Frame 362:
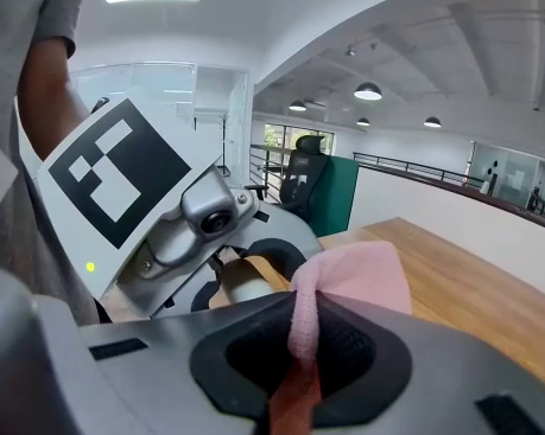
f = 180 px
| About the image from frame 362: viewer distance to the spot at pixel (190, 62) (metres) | 2.33 |
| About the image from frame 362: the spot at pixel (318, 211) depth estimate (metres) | 1.50 |
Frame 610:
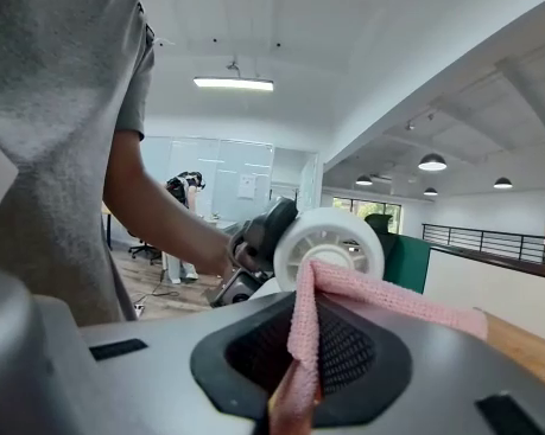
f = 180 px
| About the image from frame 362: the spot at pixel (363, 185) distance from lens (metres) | 1.00 |
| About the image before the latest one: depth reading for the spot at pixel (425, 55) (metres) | 1.98 |
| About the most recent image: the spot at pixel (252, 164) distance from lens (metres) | 3.48 |
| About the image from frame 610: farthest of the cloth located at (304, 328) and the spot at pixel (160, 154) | spot at pixel (160, 154) |
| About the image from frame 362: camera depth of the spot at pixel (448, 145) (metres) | 3.41 |
